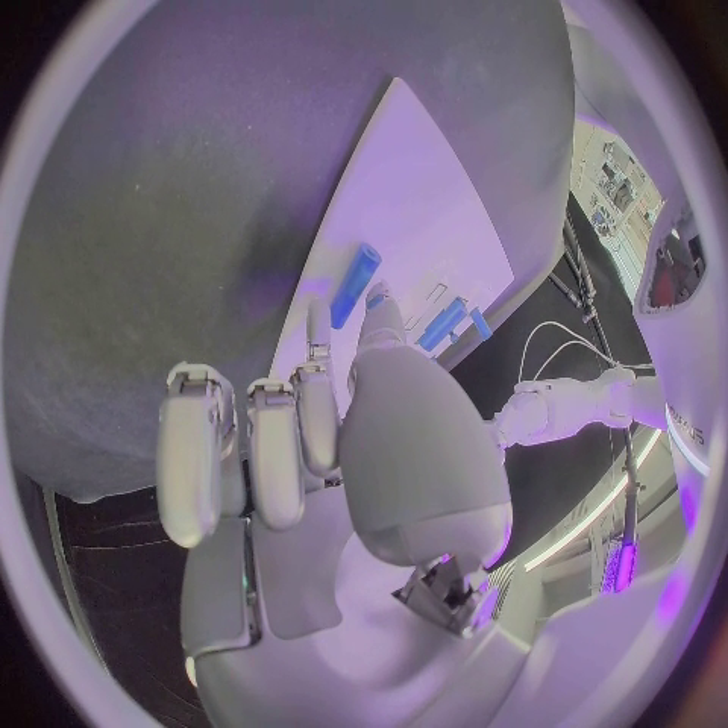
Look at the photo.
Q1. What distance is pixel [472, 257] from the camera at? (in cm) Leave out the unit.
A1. 18.0

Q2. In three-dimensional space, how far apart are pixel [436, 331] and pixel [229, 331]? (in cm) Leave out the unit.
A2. 19.4

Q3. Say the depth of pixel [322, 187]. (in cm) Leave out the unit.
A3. 8.2

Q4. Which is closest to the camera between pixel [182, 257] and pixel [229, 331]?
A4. pixel [182, 257]

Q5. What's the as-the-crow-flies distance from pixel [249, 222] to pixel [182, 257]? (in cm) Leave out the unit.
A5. 3.4

